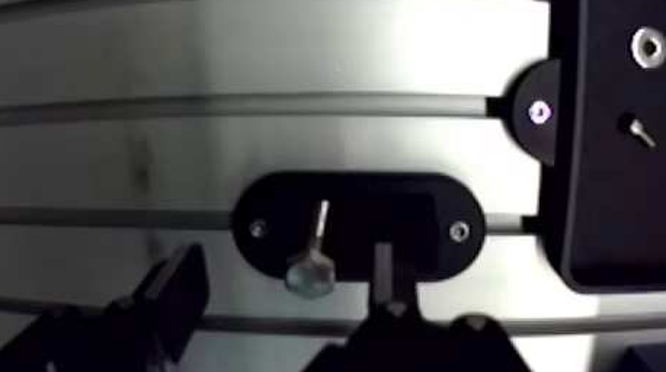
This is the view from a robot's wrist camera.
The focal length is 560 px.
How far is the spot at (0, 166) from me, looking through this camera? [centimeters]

24.2 cm from the camera.

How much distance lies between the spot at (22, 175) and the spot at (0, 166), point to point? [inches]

Close to 0.6 in.

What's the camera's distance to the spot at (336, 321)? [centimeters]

Estimated at 25.1 cm.

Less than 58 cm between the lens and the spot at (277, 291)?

Yes

